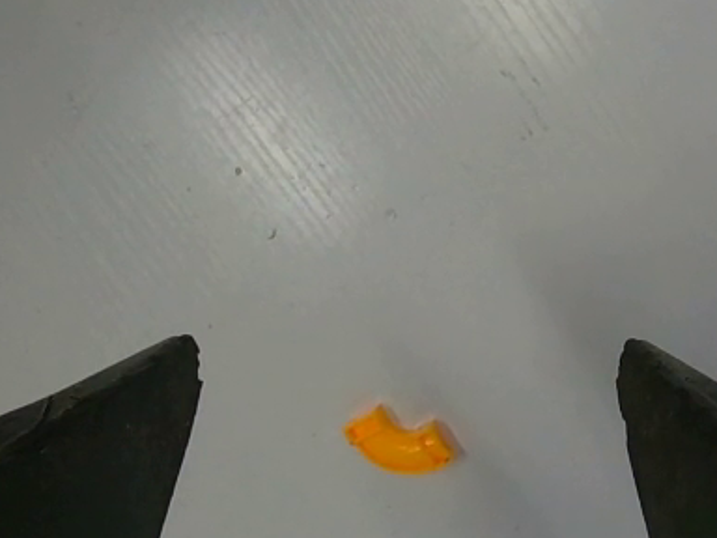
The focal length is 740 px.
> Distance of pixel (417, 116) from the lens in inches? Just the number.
10.5
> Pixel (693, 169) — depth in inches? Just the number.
9.5
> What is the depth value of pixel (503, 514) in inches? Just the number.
11.2
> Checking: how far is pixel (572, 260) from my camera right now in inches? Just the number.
10.2
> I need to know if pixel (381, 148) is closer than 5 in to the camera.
no
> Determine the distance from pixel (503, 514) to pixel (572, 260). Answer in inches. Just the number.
4.1
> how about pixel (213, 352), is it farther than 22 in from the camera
no
